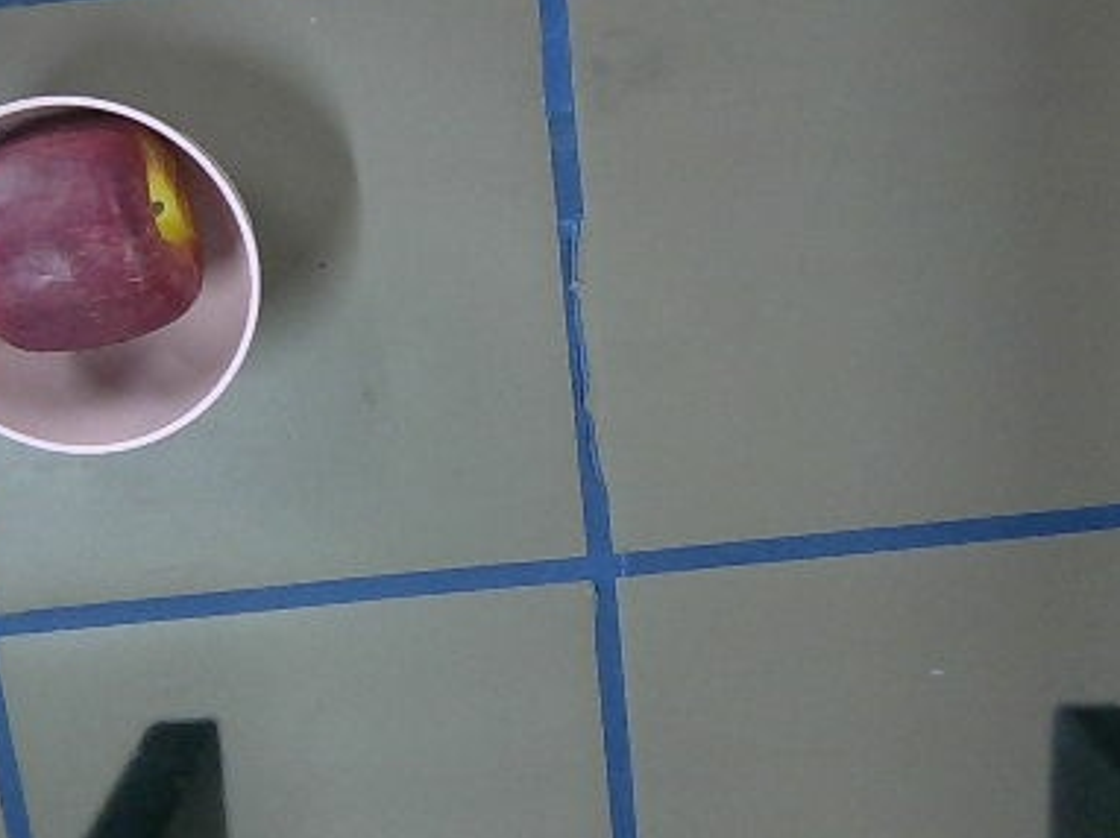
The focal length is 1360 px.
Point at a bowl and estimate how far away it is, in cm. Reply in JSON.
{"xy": [127, 397], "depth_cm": 47.9}
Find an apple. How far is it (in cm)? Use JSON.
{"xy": [74, 250], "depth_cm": 43.3}
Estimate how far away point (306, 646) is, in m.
0.53
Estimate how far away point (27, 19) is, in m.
0.48
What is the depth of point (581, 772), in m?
0.54
